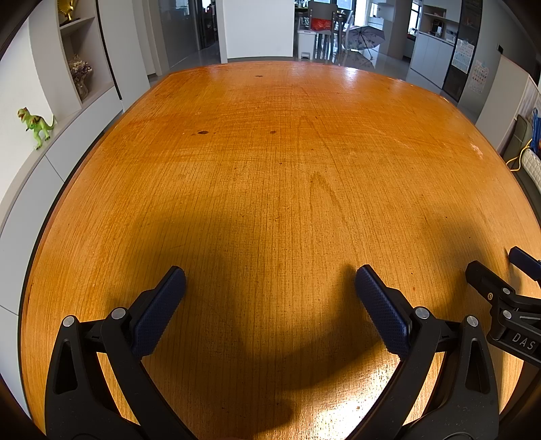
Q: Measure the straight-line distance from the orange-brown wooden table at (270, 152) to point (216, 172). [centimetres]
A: About 4.9 centimetres.
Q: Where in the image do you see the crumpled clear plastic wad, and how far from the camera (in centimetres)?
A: Not in frame.
